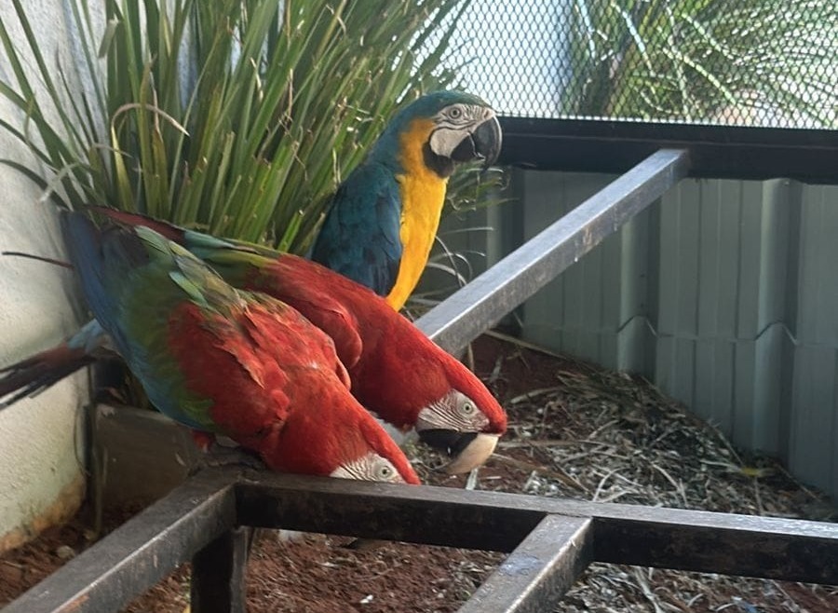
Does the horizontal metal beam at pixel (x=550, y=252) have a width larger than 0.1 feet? Yes.
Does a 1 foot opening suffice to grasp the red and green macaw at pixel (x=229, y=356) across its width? Yes.
